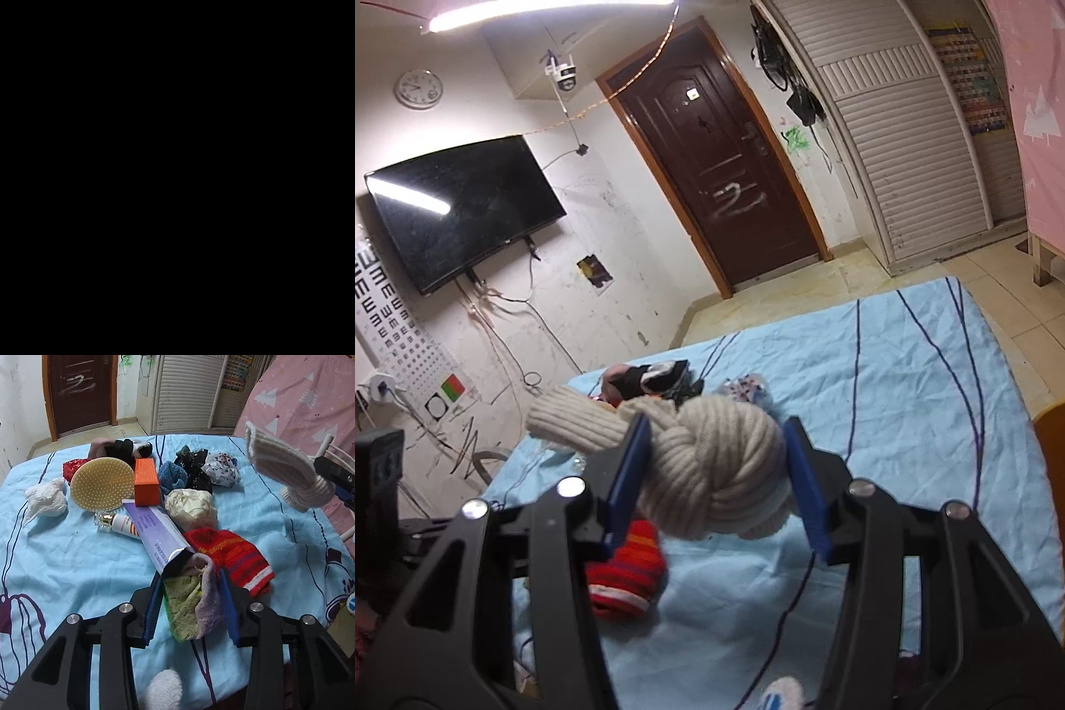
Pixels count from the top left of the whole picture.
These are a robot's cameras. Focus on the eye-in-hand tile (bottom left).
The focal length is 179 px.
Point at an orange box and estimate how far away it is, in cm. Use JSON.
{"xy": [146, 482], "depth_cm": 14.6}
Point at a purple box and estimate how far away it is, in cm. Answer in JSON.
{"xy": [158, 536], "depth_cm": 12.4}
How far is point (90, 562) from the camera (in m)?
0.148
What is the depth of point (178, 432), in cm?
184.4
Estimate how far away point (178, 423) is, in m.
1.760
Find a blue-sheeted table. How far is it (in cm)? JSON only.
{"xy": [73, 559], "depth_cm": 14.7}
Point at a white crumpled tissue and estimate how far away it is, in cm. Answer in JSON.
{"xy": [46, 501], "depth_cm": 15.2}
